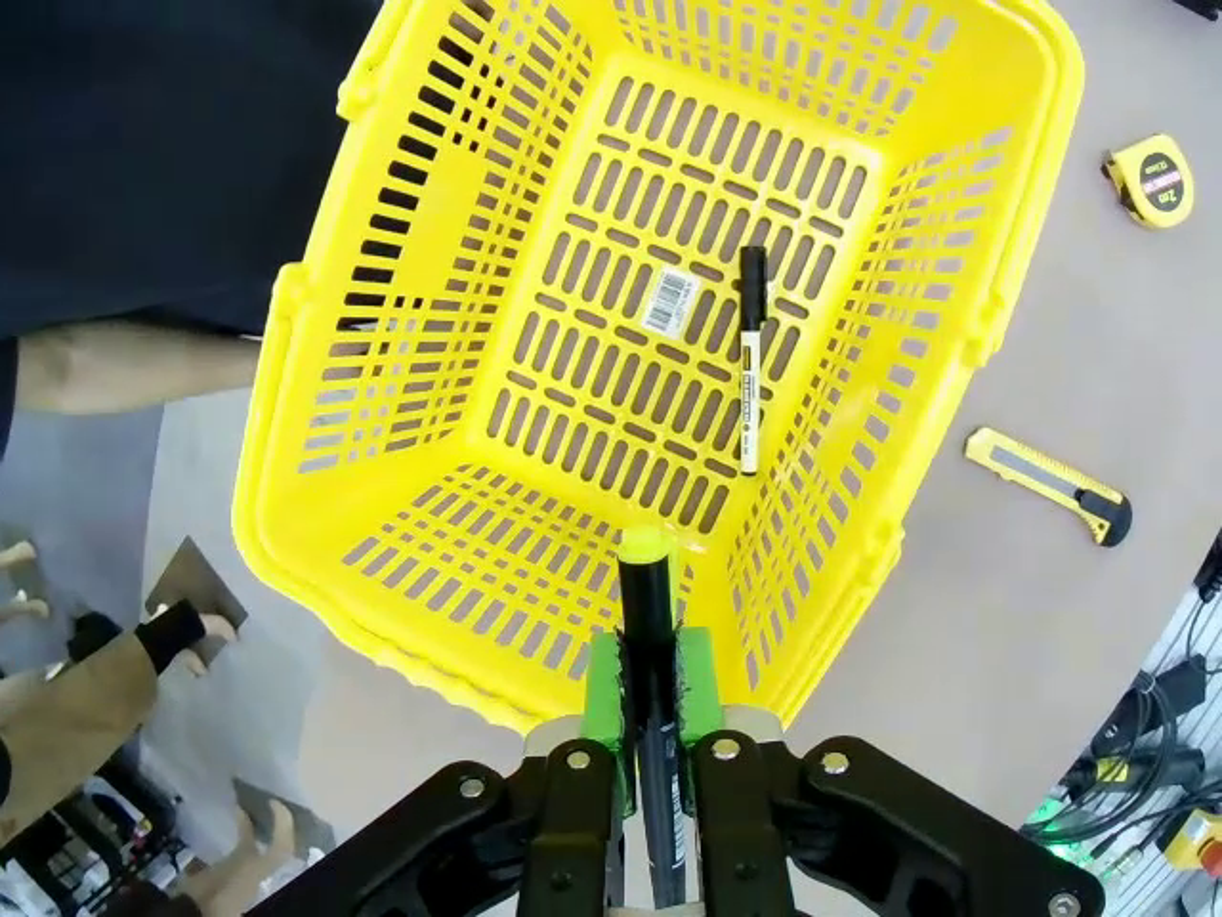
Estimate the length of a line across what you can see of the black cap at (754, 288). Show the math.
Real size ≈ 4.8 cm
Opposite edges: (754, 247), (754, 329)
Size in pixels = 329 - 247 = 82 px
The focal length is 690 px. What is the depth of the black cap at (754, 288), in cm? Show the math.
Distance from the camera = focal length × real size / size in pixels = 690 × 4.8 / 82 = 40.4 cm
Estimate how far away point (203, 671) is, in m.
1.720
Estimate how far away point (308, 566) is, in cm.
29.9
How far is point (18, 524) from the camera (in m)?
1.866
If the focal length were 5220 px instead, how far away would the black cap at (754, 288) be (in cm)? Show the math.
Distance from the camera = focal length × real size / size in pixels = 5220 × 4.8 / 82 = 305.6 cm
